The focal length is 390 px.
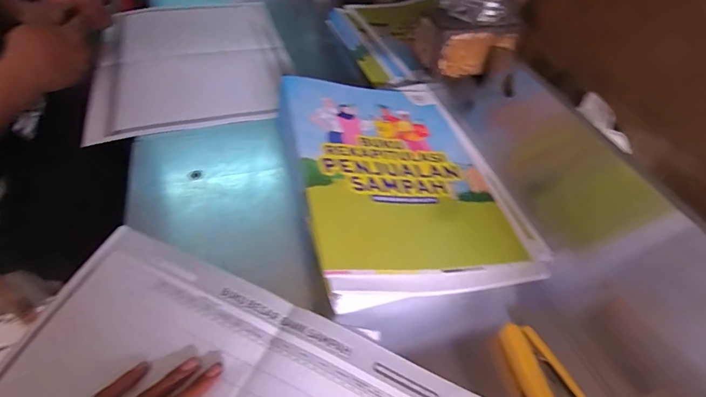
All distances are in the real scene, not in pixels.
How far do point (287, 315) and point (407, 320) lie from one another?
130 mm

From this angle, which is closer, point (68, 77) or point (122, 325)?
point (122, 325)

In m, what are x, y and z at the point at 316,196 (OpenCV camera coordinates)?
(-0.036, -0.002, 0.382)

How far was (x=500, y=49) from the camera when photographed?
447mm

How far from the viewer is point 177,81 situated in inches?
27.24

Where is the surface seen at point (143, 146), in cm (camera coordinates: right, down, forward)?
(-28.3, -7.0, 52.8)

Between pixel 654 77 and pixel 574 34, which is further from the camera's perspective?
pixel 574 34

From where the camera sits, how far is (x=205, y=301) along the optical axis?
0.384 m

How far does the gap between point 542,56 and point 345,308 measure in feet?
1.120

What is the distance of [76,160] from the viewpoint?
2.053ft

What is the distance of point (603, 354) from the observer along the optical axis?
1.283ft

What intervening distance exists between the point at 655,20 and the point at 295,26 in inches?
39.98

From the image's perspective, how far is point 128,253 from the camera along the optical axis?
41.4cm

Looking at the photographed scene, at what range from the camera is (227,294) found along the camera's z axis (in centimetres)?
38.9

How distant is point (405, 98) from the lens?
0.562 meters

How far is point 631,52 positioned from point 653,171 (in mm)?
103

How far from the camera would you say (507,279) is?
0.375 meters

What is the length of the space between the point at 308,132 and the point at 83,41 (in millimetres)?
441

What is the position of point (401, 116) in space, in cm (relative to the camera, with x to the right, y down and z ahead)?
(6.5, -11.0, 52.2)

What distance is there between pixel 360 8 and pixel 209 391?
75.7 cm

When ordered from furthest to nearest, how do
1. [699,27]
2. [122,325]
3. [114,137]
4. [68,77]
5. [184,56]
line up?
[184,56] > [68,77] > [114,137] > [122,325] > [699,27]

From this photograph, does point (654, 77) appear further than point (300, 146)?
No

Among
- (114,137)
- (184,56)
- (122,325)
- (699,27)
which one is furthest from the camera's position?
(184,56)
